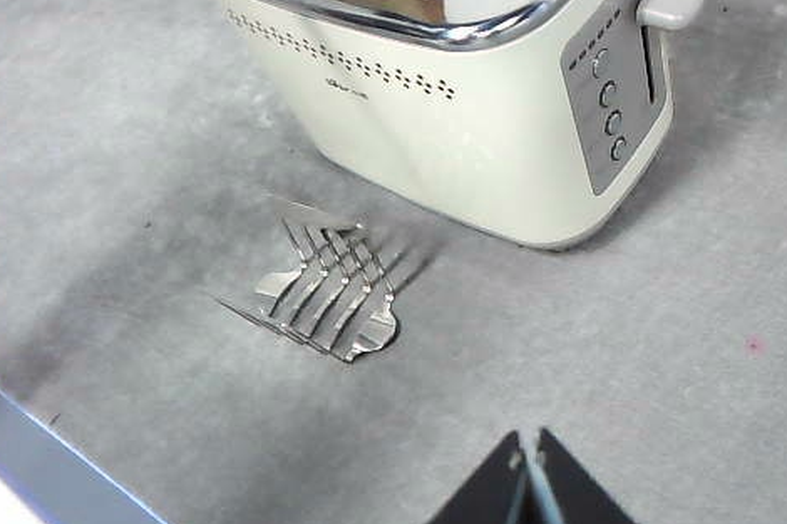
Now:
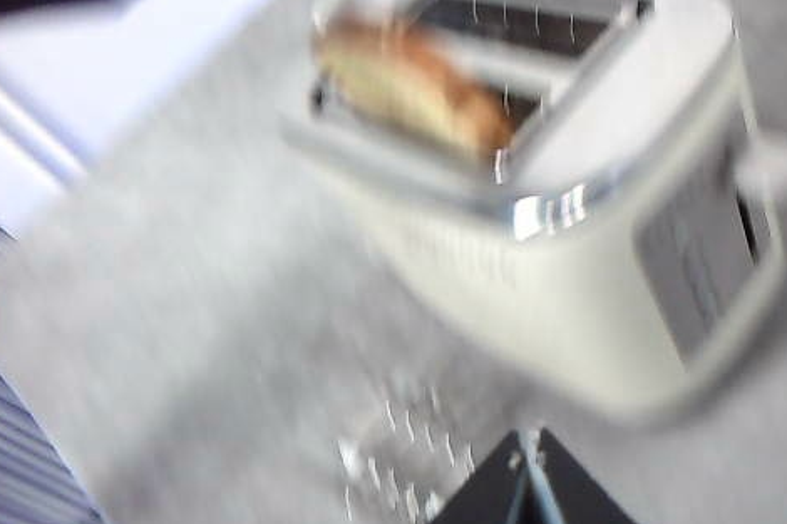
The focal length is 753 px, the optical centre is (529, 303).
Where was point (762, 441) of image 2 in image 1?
[657, 265]
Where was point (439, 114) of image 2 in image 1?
out of view
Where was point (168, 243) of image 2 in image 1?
[36, 117]
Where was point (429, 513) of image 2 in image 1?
[355, 348]
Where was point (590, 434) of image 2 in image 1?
[505, 271]
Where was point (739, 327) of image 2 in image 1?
[638, 168]
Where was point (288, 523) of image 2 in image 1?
[208, 369]
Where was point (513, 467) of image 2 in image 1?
on the gripper
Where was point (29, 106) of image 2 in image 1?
out of view
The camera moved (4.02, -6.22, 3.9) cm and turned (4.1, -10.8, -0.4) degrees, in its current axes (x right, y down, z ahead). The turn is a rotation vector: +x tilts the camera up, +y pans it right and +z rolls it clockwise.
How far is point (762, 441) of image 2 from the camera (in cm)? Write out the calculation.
In image 1: (657, 265)
Lens distortion: small
Without the rotation = (657, 265) rotated by (-4.1, 10.8, 0.4) degrees = (810, 320)
Parallax in y = 320 − 441 = -121 px
Pixels from centre = 320 − 303 = 17 px
Depth = (focal length × move down − pixels from centre × move ahead) ÷ parallax = (753 × (-6.22) − 17 × 3.9) ÷ (-121) = (-4683.66 − 66.3) ÷ (-121) = -4749.96 ÷ (-121) = 39.3 cm
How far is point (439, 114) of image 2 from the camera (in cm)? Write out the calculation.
In image 1: out of view, so can't triangulate
Depth ≈ 33.7 cm
